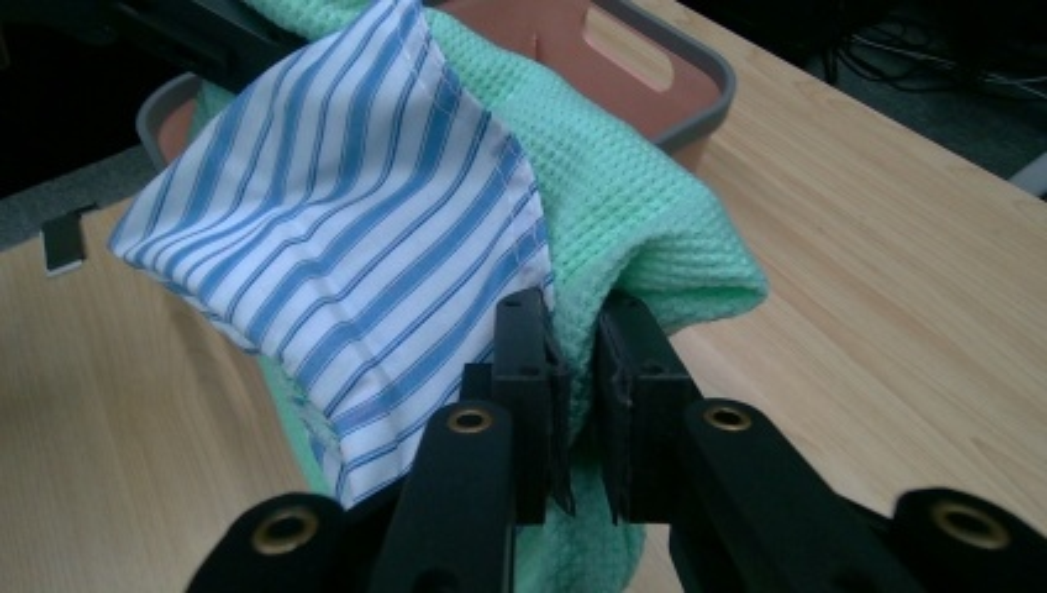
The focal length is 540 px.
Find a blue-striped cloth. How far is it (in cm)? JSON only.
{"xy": [339, 228], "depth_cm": 11.1}
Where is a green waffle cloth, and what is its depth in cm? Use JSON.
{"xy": [645, 240], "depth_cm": 8.6}
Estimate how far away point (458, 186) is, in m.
0.107
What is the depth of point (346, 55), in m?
0.102
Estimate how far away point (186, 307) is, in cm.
31.4
